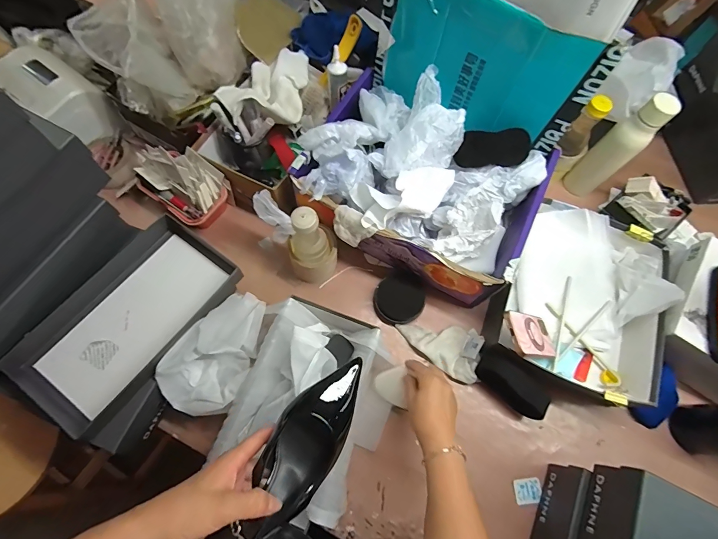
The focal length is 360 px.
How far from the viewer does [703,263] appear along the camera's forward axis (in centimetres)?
62.4

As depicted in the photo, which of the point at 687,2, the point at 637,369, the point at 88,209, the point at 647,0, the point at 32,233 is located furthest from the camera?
the point at 647,0

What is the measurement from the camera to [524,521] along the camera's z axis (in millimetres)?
569

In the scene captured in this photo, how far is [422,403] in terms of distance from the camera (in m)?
0.491

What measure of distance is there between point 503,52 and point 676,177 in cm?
55.2

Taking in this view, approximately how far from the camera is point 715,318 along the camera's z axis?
0.573 metres

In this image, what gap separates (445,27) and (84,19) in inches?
23.91

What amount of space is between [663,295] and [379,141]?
1.767ft

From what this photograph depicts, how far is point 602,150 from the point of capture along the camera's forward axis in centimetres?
71.9

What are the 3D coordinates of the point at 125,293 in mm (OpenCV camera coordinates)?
(-373, 39, 576)

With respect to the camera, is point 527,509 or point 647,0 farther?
point 647,0

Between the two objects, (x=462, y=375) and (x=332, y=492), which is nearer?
(x=332, y=492)

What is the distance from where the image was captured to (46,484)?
80.2 cm

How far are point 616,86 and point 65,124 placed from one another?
1.056 meters

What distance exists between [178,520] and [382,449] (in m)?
0.357

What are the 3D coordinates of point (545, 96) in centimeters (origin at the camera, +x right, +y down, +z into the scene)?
(29.3, -27.2, 56.8)

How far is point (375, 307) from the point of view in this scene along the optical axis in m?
0.678

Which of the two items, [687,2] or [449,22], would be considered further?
[687,2]

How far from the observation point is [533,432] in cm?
62.3

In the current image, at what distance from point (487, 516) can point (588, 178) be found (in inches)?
26.71

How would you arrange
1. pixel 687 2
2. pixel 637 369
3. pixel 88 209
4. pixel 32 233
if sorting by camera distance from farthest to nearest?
pixel 687 2 > pixel 637 369 > pixel 88 209 > pixel 32 233

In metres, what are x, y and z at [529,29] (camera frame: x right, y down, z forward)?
(0.236, -0.334, 0.502)

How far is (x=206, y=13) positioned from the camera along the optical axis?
2.133 feet
